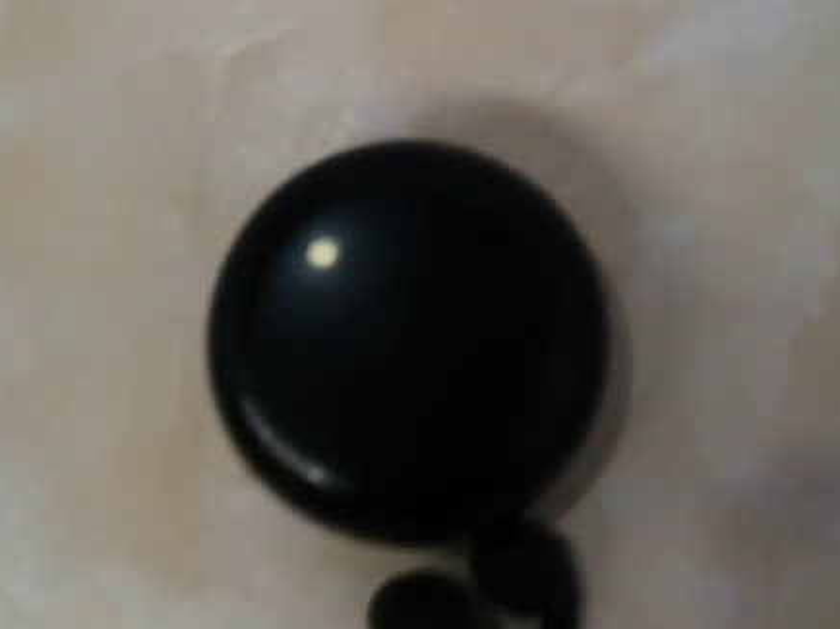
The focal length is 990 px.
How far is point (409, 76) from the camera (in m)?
0.14
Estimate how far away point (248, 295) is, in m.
0.12
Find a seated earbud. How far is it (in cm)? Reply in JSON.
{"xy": [422, 622], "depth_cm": 11.8}
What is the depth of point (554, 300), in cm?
11.1
